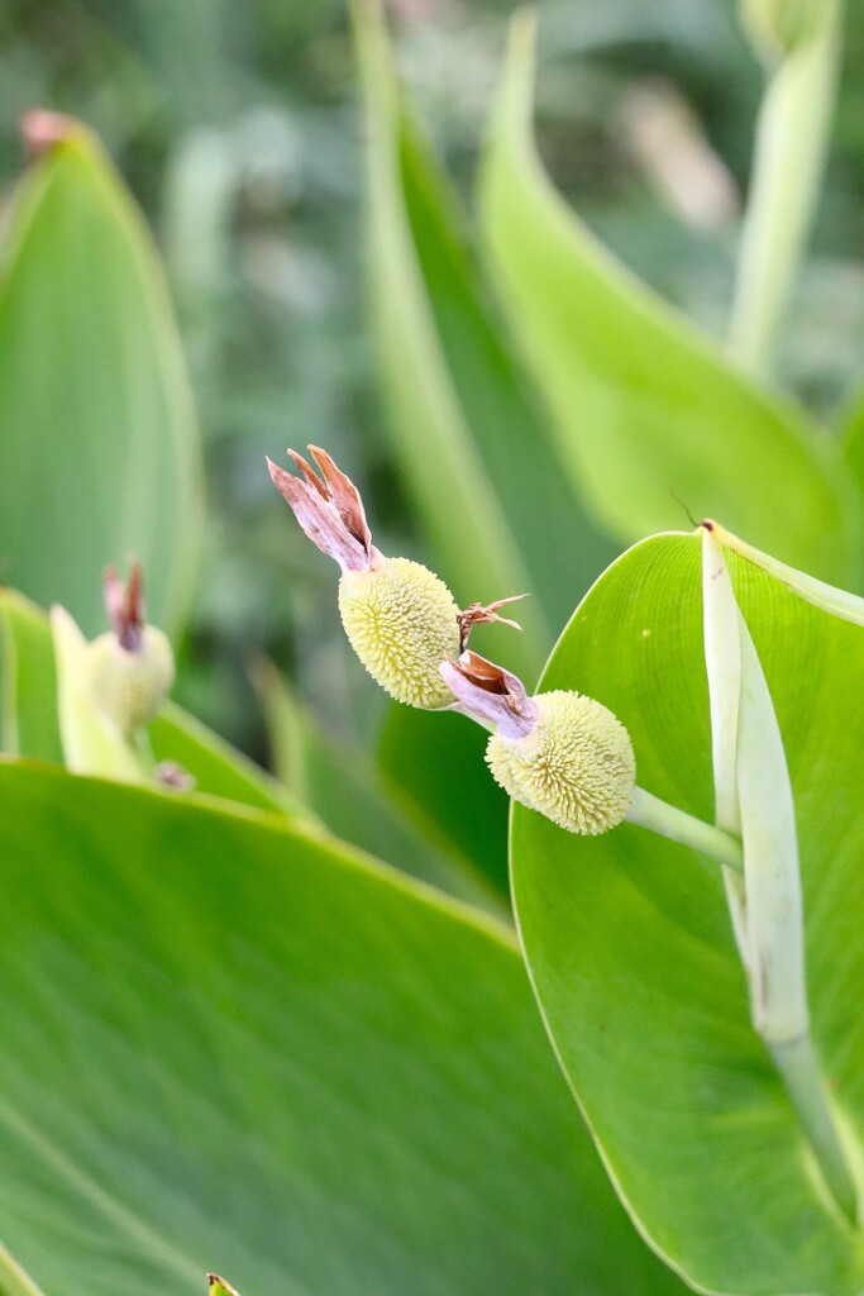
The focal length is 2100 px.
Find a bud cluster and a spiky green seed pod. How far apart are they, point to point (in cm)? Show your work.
Bud cluster: pixel (450, 676), depth ~ 31.4 cm
Spiky green seed pod: pixel (401, 628), depth ~ 31.6 cm
Gap across the image ~ 1.0 cm
Depth gap = 31.6 - 31.4 = 0.2 cm
Total distance = sqrt(gap across the image**2 + depth gap**2) = sqrt(1.0**2 + 0.2**2) = 1.0 cm
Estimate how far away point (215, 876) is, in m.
0.40
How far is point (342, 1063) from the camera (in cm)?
40.4
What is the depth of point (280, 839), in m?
0.39
